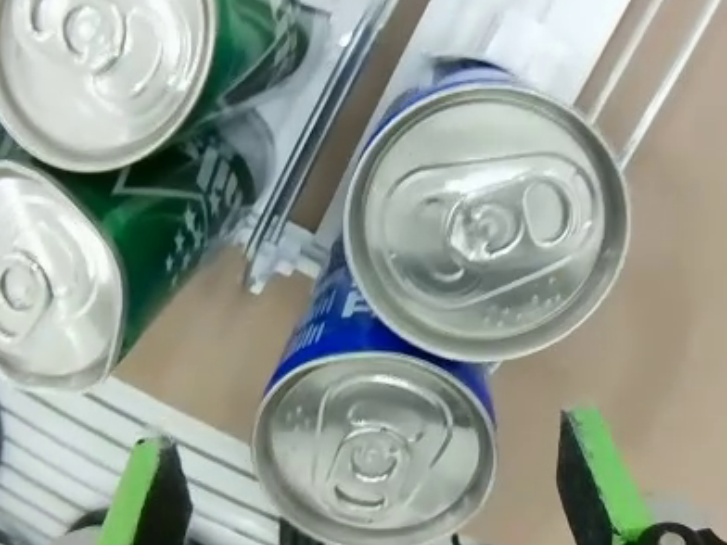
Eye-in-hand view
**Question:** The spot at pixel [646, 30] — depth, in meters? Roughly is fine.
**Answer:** Depth: 0.23m.

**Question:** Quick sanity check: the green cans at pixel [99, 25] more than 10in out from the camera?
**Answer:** no

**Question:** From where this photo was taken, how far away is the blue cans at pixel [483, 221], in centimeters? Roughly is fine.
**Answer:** The depth is 11cm.

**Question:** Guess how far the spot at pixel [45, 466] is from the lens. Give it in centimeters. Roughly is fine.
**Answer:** Close to 52cm.

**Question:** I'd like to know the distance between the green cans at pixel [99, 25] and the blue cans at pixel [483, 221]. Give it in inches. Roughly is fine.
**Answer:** approx 3in

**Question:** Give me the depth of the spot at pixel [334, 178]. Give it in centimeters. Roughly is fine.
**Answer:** Depth: 26cm.

